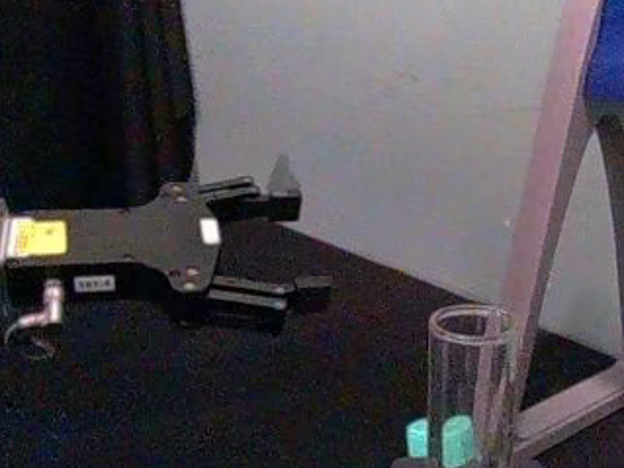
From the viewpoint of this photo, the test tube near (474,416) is 0.136 m away.
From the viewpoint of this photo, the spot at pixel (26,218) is 0.395 m away.
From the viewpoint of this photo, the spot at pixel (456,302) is 0.658 m away.
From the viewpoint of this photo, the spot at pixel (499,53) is 0.583 m away.
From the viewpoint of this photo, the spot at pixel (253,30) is 0.870 m away.
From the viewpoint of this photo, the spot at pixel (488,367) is 0.135 m away.
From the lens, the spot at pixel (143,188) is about 1.020 m away.
